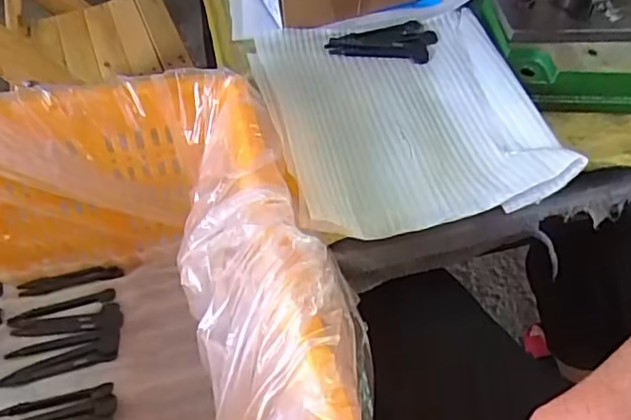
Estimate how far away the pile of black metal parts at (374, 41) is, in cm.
60.6
